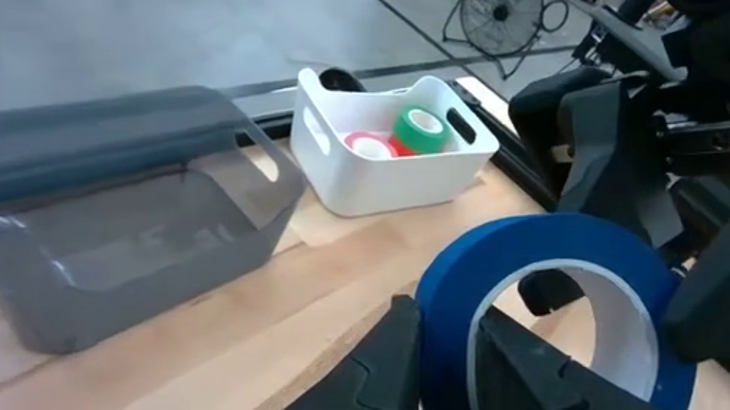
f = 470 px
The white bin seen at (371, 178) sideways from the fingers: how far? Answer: For the white bin: 42 millimeters to the left.
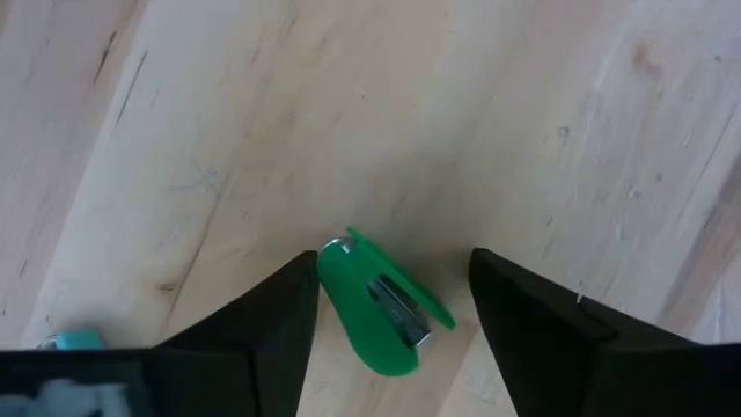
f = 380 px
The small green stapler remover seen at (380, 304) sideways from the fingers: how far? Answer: For the small green stapler remover seen at (380, 304): 8 millimeters to the left.
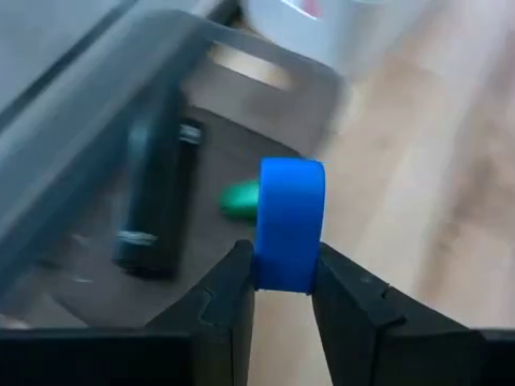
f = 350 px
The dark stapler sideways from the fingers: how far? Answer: For the dark stapler: 71 millimeters to the left.
